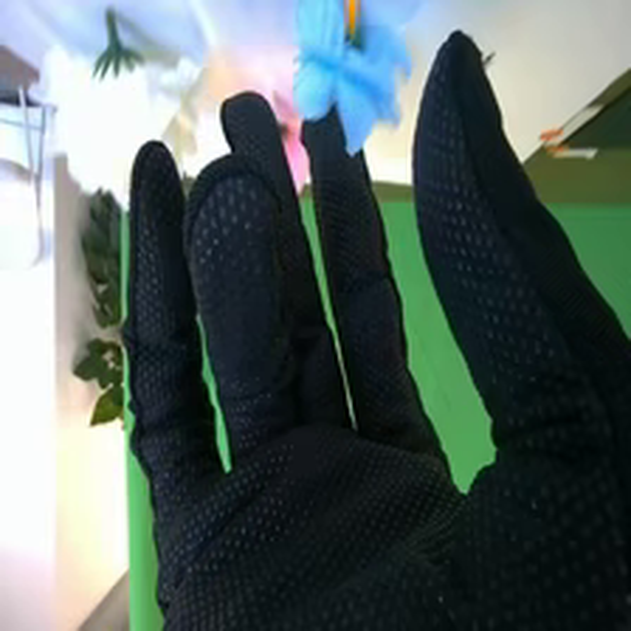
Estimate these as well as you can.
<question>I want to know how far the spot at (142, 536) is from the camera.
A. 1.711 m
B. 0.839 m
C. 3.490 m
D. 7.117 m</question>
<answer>B</answer>
